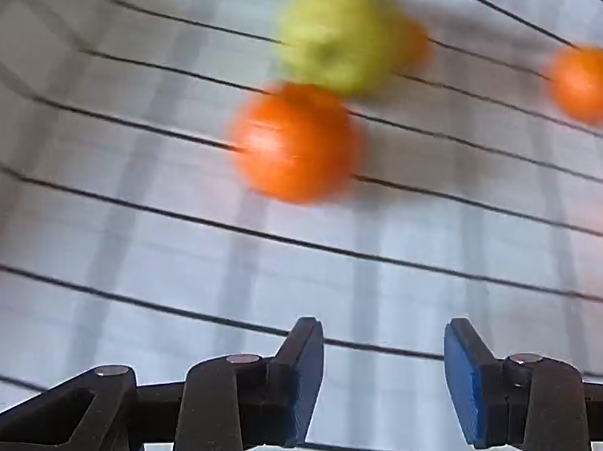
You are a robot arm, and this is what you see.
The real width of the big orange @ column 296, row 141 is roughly 4.5 cm.
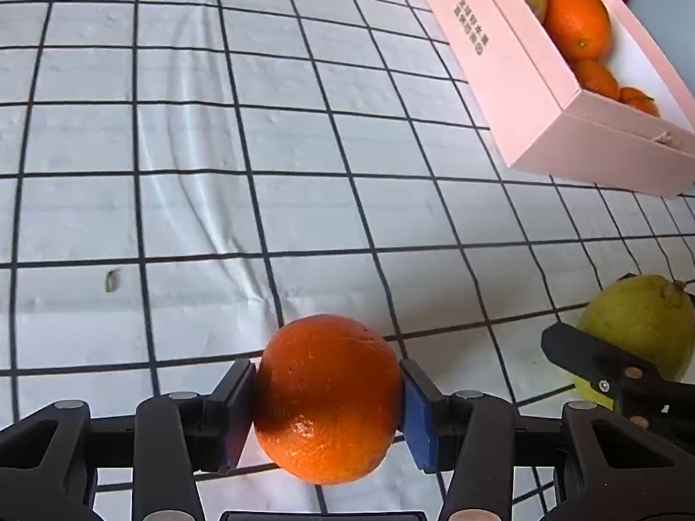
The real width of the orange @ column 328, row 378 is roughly 3.7 cm.
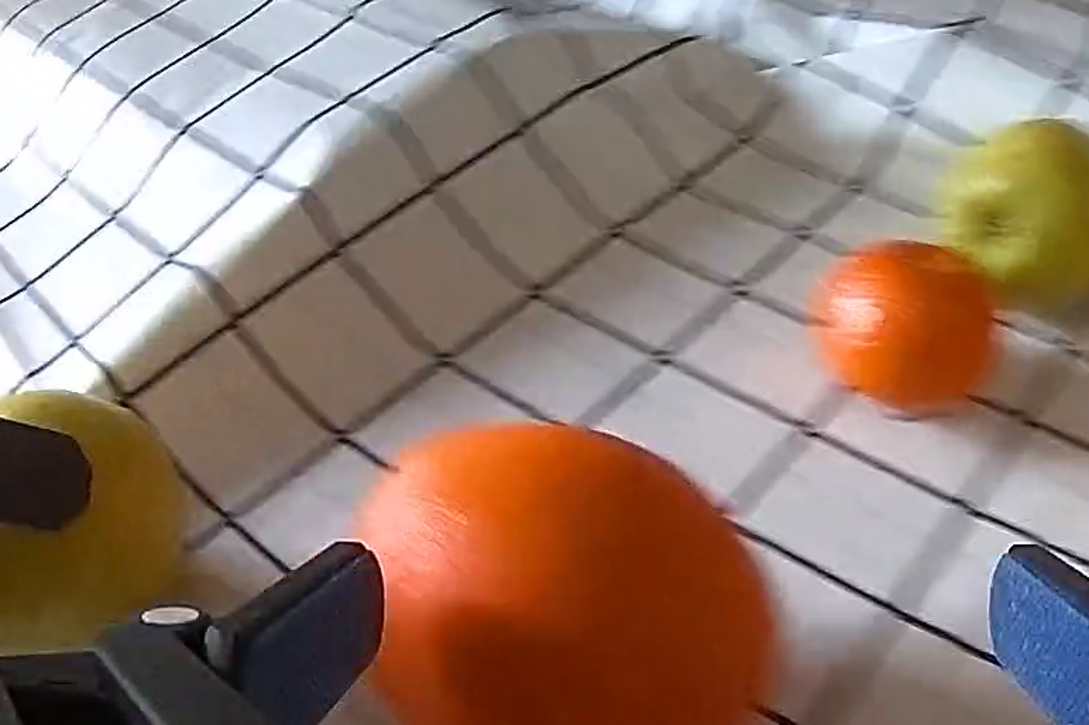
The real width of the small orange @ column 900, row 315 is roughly 4.7 cm.
